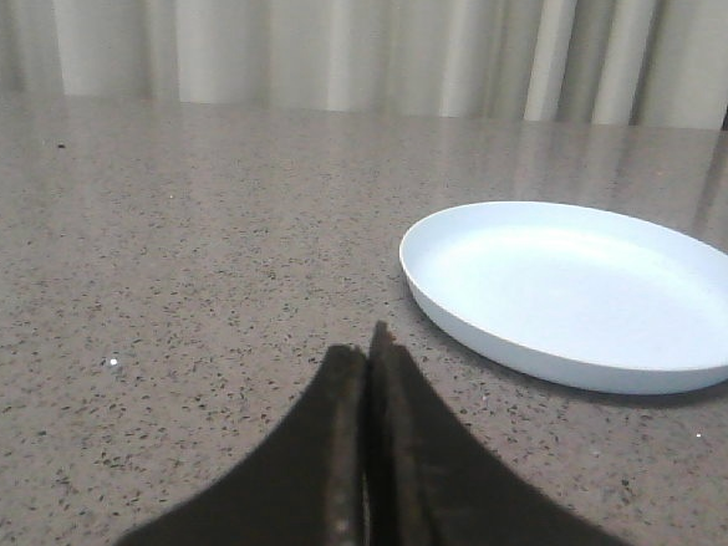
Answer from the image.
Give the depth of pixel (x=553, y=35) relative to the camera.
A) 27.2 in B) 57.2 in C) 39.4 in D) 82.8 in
A
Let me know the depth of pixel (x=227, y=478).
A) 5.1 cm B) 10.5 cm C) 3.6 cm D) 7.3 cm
D
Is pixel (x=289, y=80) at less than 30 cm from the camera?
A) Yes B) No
B
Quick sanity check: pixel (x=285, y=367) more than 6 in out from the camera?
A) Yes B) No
A
